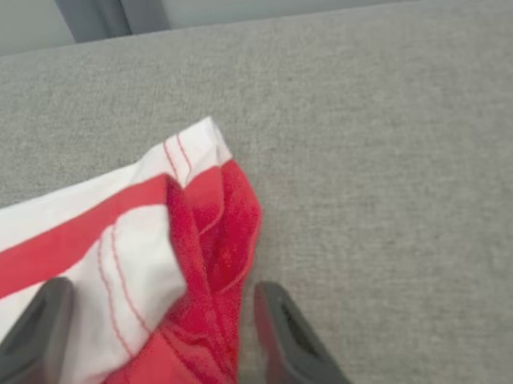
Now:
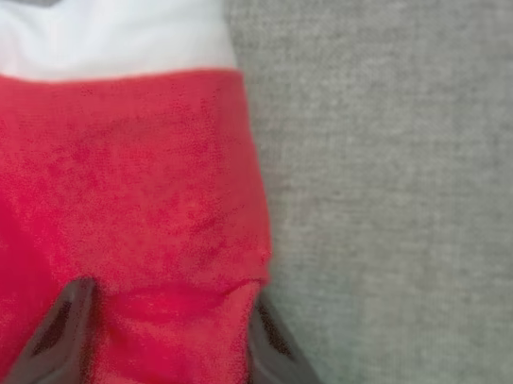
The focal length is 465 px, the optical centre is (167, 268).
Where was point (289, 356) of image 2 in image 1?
on the gripper
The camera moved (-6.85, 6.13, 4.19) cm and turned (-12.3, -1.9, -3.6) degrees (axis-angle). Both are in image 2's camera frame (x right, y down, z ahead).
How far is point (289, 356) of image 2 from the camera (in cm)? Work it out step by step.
Same point in image 1: it moves with the camera, so can't triangulate
Depth by eye ≈ 8.3 cm
